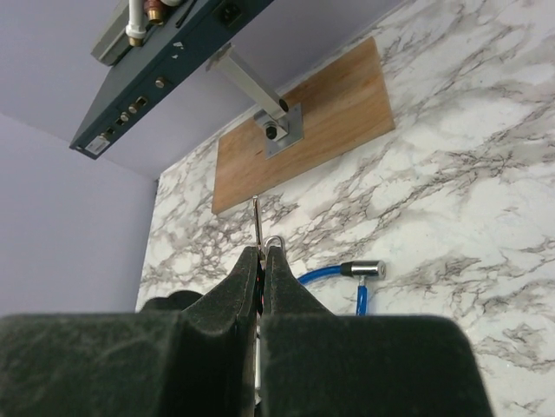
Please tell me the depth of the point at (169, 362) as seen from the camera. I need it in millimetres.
Depth: 34mm.
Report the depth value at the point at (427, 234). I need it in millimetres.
Estimated at 443mm.
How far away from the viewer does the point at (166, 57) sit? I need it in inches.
Roughly 15.6in from the viewpoint.
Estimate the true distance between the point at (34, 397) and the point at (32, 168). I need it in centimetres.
Close to 104.2cm.
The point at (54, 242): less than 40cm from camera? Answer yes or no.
no
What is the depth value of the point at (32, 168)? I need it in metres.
Approximately 0.863m.
